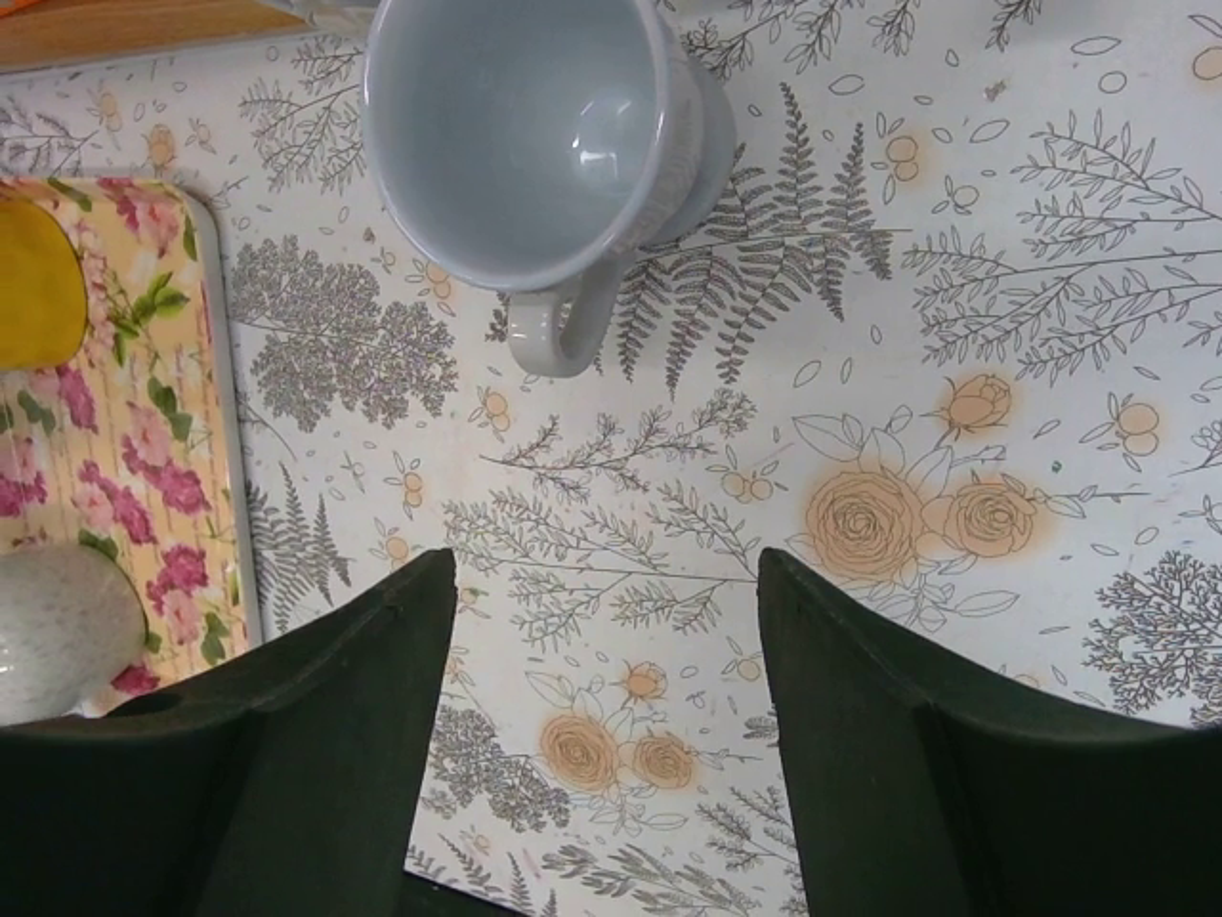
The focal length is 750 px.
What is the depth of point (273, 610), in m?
0.41
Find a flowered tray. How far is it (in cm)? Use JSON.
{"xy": [121, 459], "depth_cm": 41.7}
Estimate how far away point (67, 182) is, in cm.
36.1
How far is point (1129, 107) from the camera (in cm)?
20.7
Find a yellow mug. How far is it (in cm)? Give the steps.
Pixel: (41, 268)
Edge pixels: (42, 211), (42, 367)
Span in the image = 367 - 211 = 156 px
Physical span ≈ 8.3 cm
Depth = focal length × physical span / span in the image = 750 × 8.3 / 156 = 39.9 cm
